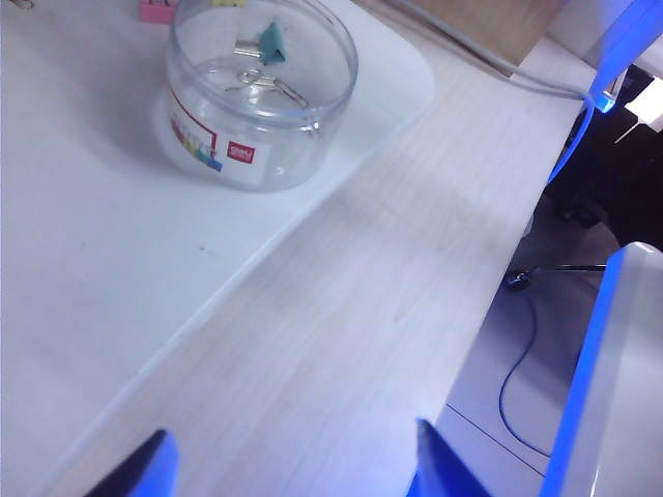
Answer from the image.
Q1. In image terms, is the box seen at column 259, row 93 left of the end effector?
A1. yes

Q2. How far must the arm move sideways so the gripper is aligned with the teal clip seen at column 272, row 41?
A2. left by 3.9 cm

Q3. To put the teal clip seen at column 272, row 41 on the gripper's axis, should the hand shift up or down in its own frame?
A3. up

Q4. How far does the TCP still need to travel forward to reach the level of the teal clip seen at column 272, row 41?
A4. 28.5 cm

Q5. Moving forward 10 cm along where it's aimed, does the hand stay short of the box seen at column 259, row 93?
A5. yes

